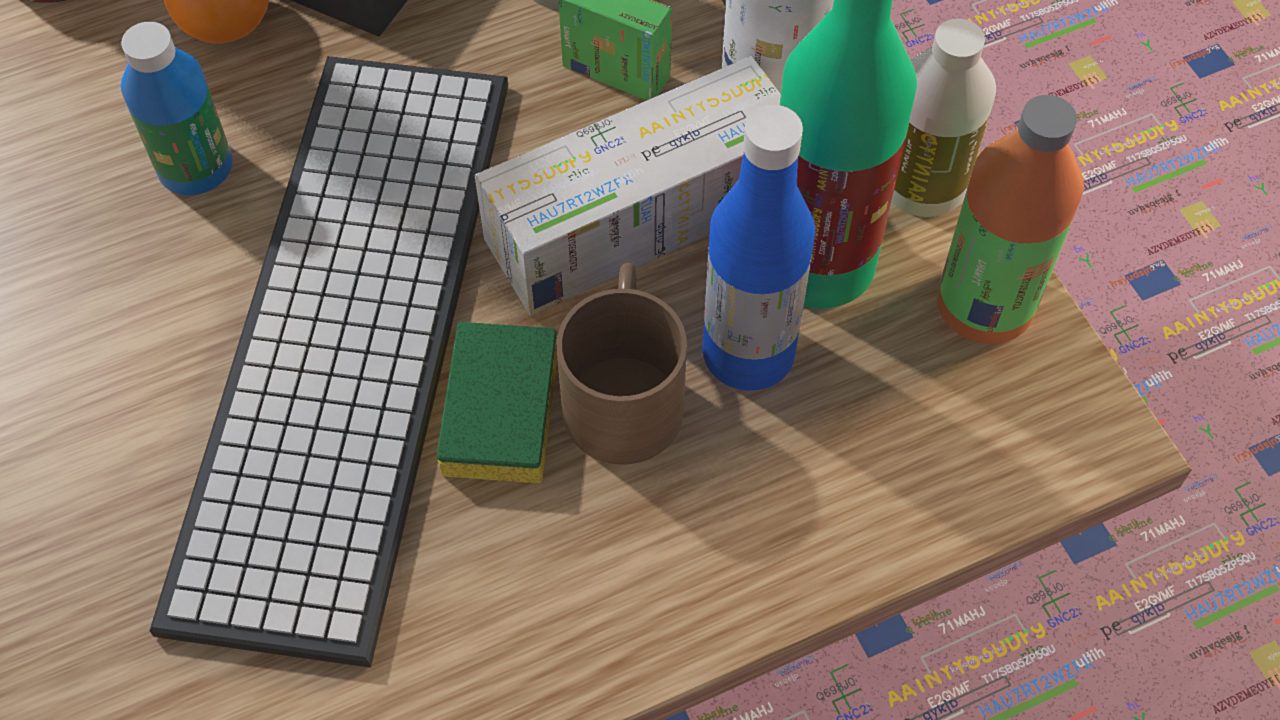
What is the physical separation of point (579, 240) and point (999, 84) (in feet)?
4.181

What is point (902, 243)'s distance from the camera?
1102 millimetres

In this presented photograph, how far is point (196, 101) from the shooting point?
3.464 ft

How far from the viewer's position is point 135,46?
1.021 metres

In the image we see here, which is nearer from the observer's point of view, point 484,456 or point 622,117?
point 484,456

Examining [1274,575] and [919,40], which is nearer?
[1274,575]

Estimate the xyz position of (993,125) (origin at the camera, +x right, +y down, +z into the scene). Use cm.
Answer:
(45.7, -30.3, 212.8)

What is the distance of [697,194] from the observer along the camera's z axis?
1056 millimetres

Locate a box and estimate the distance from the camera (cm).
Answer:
(620, 187), 103.4 cm

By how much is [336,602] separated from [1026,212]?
45.7cm

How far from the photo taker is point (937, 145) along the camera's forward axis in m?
1.045

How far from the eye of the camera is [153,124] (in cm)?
105.6

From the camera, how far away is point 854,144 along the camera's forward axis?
92.5 centimetres

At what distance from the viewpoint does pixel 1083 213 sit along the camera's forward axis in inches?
81.06

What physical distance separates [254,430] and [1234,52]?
1.623m

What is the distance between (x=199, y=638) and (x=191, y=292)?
24.7cm

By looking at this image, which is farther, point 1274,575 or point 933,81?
point 1274,575

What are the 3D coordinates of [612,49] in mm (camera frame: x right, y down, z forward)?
(-19, -214, 1133)
